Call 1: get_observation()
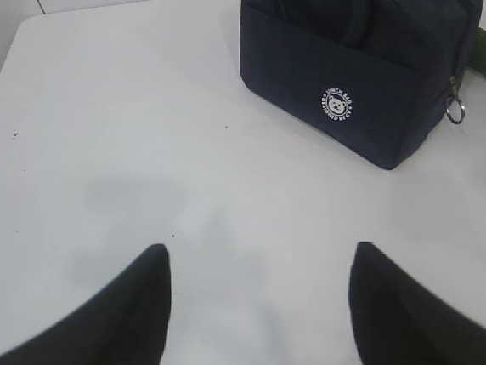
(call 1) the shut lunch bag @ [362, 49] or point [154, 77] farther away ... Point [154, 77].
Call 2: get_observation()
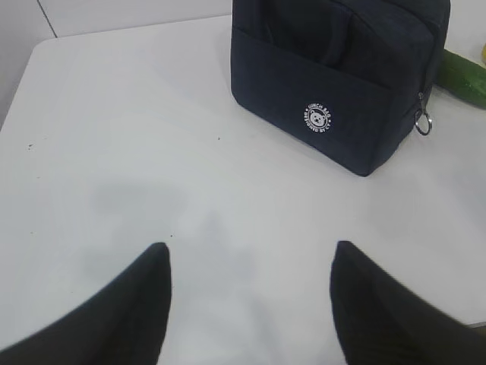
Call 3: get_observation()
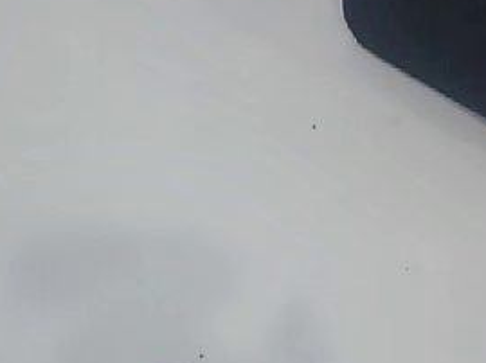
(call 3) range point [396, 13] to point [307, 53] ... 69mm.
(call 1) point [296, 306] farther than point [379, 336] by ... 253mm.
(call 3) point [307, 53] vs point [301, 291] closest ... Point [301, 291].
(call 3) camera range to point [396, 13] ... 457mm.
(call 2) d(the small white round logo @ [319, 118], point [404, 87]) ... 94mm.
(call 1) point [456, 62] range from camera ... 372mm.
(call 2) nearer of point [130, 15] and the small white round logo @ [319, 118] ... The small white round logo @ [319, 118].
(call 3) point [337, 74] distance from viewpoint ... 494mm.
